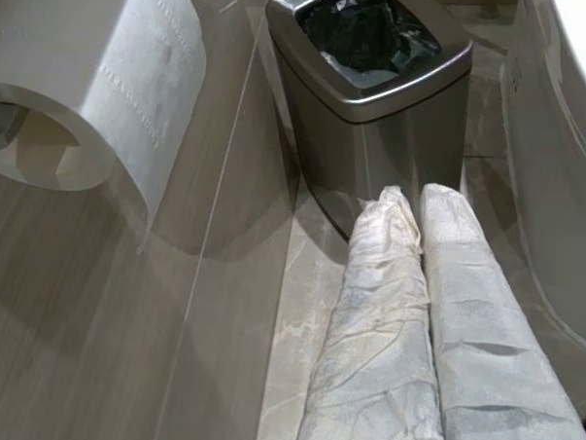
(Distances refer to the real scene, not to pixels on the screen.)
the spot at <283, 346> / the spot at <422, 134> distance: 0.33 m
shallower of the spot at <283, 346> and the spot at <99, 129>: the spot at <99, 129>
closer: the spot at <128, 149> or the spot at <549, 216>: the spot at <128, 149>
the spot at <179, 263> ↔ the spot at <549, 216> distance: 0.47 m
